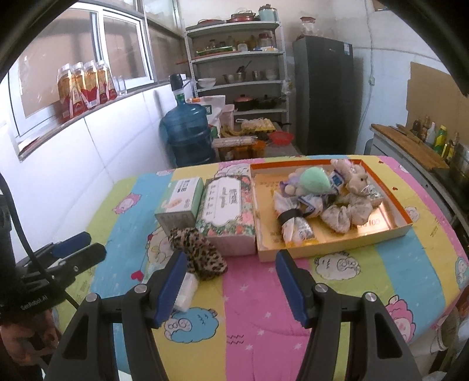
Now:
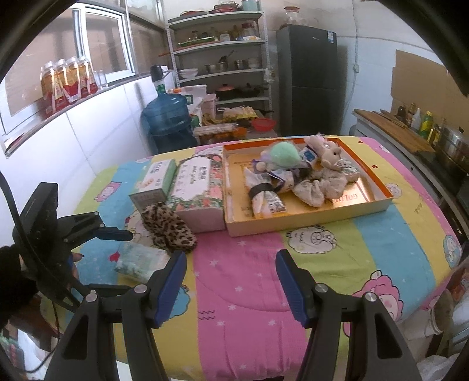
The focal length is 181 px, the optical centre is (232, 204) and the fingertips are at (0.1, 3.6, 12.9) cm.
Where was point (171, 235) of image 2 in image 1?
[202, 261]
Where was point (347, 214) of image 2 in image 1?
[370, 240]
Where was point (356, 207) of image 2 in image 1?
[379, 234]
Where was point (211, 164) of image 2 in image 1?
[241, 187]
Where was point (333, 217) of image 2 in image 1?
[358, 243]
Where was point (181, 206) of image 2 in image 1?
[213, 231]
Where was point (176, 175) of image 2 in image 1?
[204, 196]
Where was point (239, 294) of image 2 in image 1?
[268, 320]
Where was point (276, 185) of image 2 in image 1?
[305, 210]
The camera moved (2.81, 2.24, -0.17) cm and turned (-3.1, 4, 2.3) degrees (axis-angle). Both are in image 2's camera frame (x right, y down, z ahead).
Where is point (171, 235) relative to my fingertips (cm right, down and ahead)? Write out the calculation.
Match in image 1: (202, 261)
Lens distortion: small
With the camera's turn undone = (202, 261) rotated by (3.1, -4, -2.3) degrees = (192, 252)
Disparity in x = 192 - 171 = 21 px
Pixels from centre = 192 - 232 = -40 px
Depth = (focal length * move right - pixels from centre * move ahead) / disparity = (181 * 2.81 - (-40) * (-0.17)) / 21 = (508.61 - 6.8) / 21 = 501.81 / 21 = 23.9 cm
Right of the camera ≈ -8.5 cm
Down from the camera ≈ 4.3 cm
From the fingertips = (right, down, depth) - fingertips = (-8.5, 4.3, 23.9) - (0.1, 3.6, 12.9) = (-8.6, 0.7, 11.0) cm
If I closed now, would that point be between the fingertips? no
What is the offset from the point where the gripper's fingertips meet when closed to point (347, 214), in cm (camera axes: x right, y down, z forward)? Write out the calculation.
Match in image 1: (370, 240)
Lens distortion: too large to triangulate
Depth ≈ 24.2 cm
Right of the camera ≈ 18.1 cm
Down from the camera ≈ 1.5 cm
From the fingertips = (right, down, depth) - fingertips = (18.1, 1.5, 24.2) - (0.1, 3.6, 12.9) = (18.0, -2.1, 11.3) cm
If I closed now, would that point be between the fingertips? no
